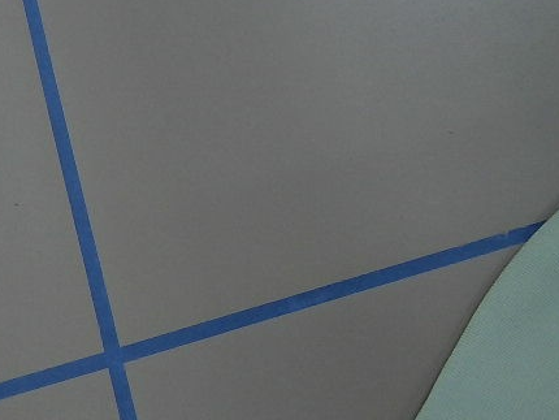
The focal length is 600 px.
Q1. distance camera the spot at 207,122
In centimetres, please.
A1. About 41.2 cm.

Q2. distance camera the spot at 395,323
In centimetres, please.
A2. About 39.9 cm.

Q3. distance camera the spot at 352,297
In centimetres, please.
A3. About 40.0 cm.

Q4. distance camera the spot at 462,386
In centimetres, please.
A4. About 39.4 cm.

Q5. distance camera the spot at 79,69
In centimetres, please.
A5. About 41.2 cm.

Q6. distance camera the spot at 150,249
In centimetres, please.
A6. About 39.4 cm.

